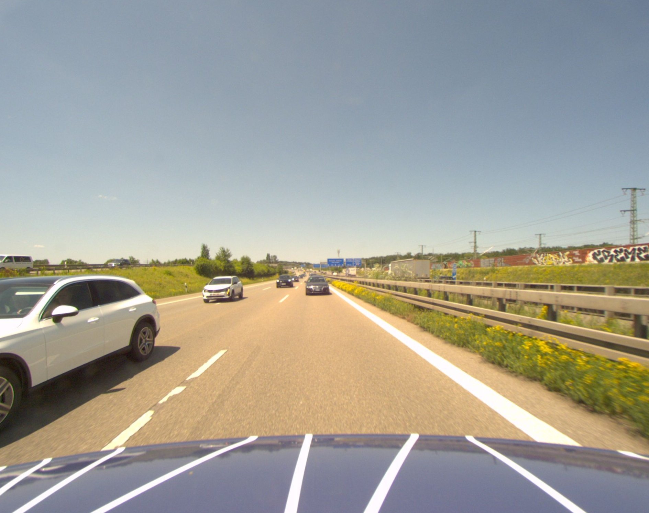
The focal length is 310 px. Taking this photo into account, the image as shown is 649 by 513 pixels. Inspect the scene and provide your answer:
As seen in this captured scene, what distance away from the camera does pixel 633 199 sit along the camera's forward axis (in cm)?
4873

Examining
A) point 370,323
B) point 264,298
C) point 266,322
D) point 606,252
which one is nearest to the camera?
point 370,323

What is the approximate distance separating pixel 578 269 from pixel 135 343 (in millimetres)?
52031

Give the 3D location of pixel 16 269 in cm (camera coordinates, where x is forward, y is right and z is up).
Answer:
(2396, -2495, -101)

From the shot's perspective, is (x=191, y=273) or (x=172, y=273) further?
(x=191, y=273)

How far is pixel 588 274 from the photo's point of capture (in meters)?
40.4

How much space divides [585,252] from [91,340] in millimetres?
56778

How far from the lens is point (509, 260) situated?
2445 inches

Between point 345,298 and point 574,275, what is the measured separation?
36.9m

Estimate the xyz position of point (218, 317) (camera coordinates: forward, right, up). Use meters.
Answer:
(12.44, -4.39, -2.52)

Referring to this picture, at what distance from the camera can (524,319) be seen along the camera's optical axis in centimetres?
740

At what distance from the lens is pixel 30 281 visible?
2253 centimetres

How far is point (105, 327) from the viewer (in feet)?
15.2

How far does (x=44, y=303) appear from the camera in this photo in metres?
4.10

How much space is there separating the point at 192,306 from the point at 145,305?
12.7 m

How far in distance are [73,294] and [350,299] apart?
52.4 feet

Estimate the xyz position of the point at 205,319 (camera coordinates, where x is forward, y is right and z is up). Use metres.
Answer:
(12.03, -4.79, -2.52)

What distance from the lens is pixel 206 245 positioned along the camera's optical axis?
71953 millimetres

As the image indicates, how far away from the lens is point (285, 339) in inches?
316

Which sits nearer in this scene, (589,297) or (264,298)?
(589,297)

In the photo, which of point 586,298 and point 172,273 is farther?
point 172,273

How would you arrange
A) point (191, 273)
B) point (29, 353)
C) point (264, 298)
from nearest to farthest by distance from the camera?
1. point (29, 353)
2. point (264, 298)
3. point (191, 273)

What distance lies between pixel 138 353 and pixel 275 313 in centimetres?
817
